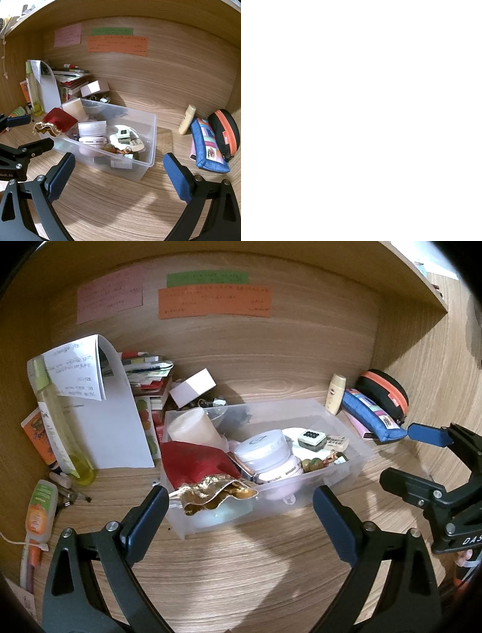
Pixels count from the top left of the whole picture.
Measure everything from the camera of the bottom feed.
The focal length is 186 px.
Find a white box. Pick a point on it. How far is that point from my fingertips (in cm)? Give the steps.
Where the fingertips would meet: at (242, 486), depth ~ 13.1 cm
White box: at (192, 387), depth ~ 28.2 cm
Ahead = object depth - fingertip depth = 28.2 - 13.1 = 15.1 cm
Right of the fingertips ~ -7.7 cm
Down from the fingertips ~ -11.4 cm
Straight-line distance = sqrt(ahead**2 + right**2 + down**2) = sqrt(15.1**2 + (-7.7)**2 + (-11.4)**2) = 20.4 cm
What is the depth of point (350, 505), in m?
0.222
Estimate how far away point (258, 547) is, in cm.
18.3
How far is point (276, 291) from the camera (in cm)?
26.9
